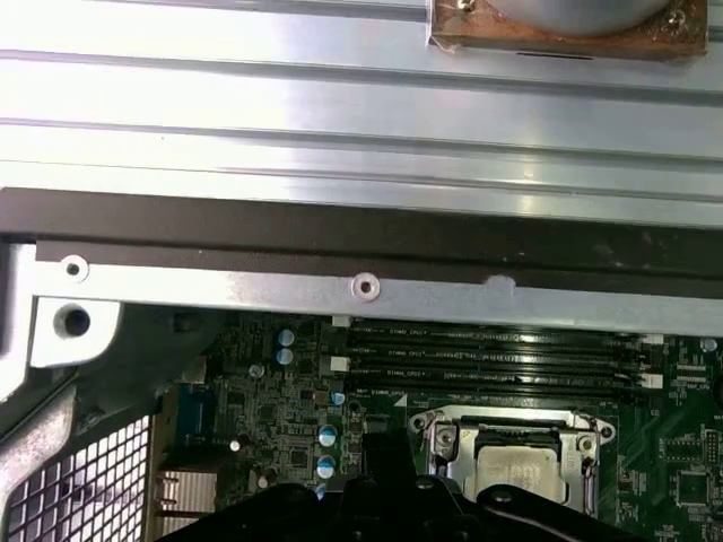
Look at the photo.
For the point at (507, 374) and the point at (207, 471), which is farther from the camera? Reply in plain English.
Of the point at (507, 374) and the point at (207, 471), the one with the larger depth is the point at (507, 374).
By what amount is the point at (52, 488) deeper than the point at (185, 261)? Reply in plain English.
Measured from the camera, the point at (52, 488) sits behind the point at (185, 261) by 4.9 centimeters.
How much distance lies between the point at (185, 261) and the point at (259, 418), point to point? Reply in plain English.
The distance separating the point at (185, 261) and the point at (259, 418) is roughly 16.3 centimeters.
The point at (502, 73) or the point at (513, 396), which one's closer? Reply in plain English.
Depth-wise, of the point at (513, 396) and the point at (502, 73), the nearer is the point at (513, 396).
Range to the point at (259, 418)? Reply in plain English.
The camera's distance to the point at (259, 418) comes out to 22.0 centimeters.
